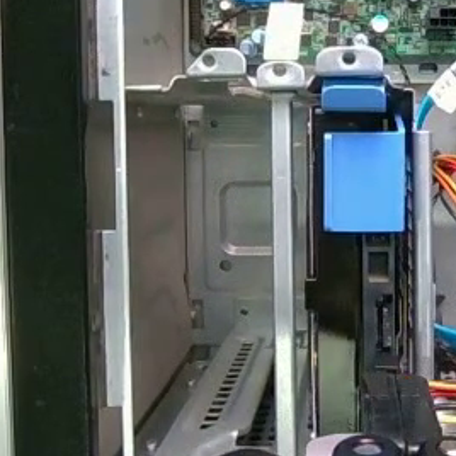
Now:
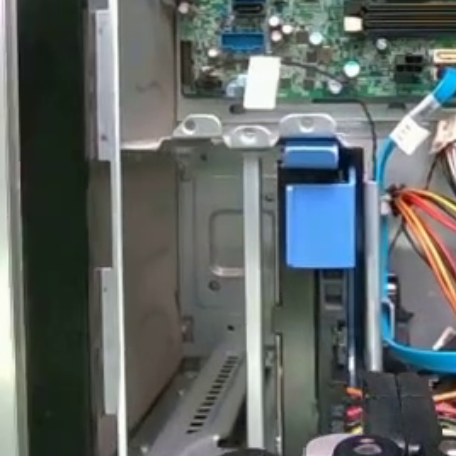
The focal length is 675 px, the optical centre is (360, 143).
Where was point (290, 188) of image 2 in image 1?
[328, 136]
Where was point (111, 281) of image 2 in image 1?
[114, 246]
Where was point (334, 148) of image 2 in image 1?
[381, 88]
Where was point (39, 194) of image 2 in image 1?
[27, 140]
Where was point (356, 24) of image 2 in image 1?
out of view
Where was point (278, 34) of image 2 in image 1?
out of view
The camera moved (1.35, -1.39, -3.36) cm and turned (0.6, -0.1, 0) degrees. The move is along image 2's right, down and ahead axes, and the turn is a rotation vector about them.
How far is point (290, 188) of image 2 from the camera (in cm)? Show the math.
In image 1: (328, 136)
Lens distortion: small
Corrected for the turn = (328, 136) rotated by (-0.6, 0.1, 0) degrees = (329, 143)
Shift in y = 143 - 188 = -45 px
Pixels from centre = 143 - 143 = 0 px
Depth = (focal length * move down - pixels from centre * move ahead) / shift = (675 * (-1.39) - 0 * (-3.36)) / (-45) = (-938.25 - 0) / (-45) = -938.25 / (-45) = 20.9 cm
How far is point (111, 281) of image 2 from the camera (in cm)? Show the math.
In image 1: (114, 246)
Lens distortion: small
Corrected for the turn = (114, 246) rotated by (-0.6, 0.1, 0) degrees = (115, 253)
Shift in y = 253 - 281 = -28 px
Pixels from centre = 253 - 143 = 110 px
Depth = (focal length * move down - pixels from centre * move ahead) / shift = (675 * (-1.39) - 110 * (-3.36)) / (-28) = (-938.25 - (-369.6)) / (-28) = -568.65 / (-28) = 20.3 cm
